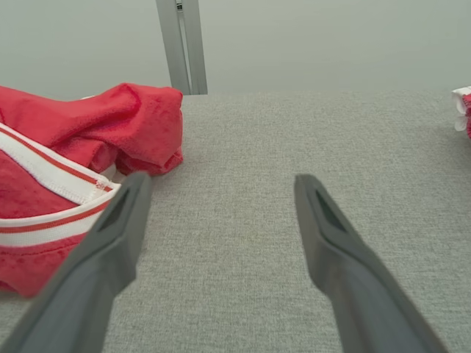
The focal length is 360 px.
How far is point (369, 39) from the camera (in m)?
0.68
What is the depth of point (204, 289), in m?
0.21
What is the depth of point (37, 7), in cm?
71.7
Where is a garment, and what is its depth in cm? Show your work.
Position in the image: (28, 152)
Edges: (19, 293), (23, 92)
Size in pixels = √((23 - 19)² + (293 - 92)²) = 201 px
Actual size ≈ 12.7 cm
Distance = focal length · actual size / size in pixels = 360 · 12.7 / 201 = 22.7 cm
